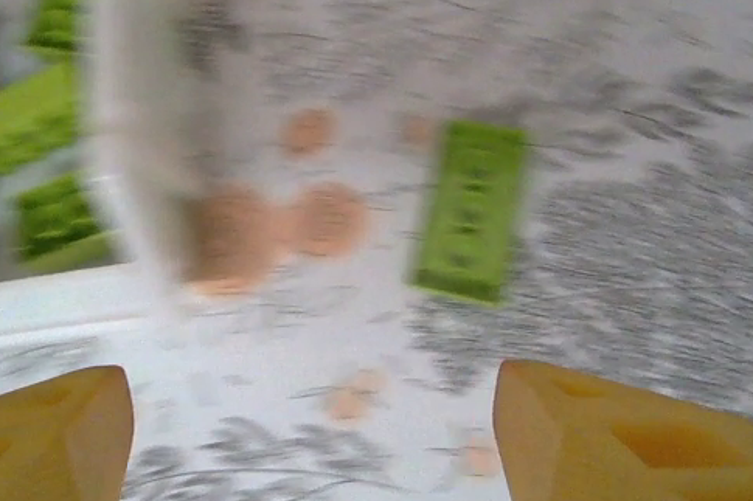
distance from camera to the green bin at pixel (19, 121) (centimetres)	25
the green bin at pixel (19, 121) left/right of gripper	left
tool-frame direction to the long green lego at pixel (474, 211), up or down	down
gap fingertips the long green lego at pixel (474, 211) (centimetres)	14
